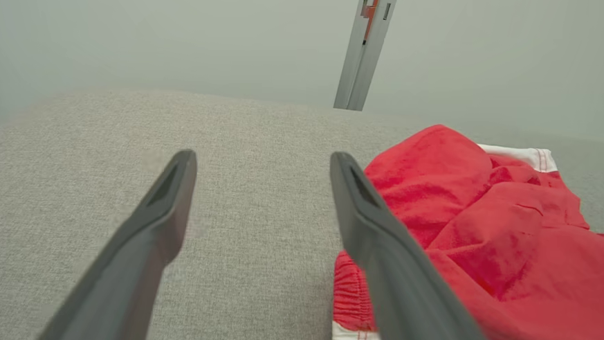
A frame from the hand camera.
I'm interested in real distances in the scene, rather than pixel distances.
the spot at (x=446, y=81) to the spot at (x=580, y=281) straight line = 661 mm
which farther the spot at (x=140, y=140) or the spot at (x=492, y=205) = The spot at (x=140, y=140)
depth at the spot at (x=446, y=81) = 841 mm
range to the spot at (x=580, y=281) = 266 mm
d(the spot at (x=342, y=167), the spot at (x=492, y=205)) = 210 mm
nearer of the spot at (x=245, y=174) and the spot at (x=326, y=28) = The spot at (x=245, y=174)
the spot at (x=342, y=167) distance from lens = 99 mm
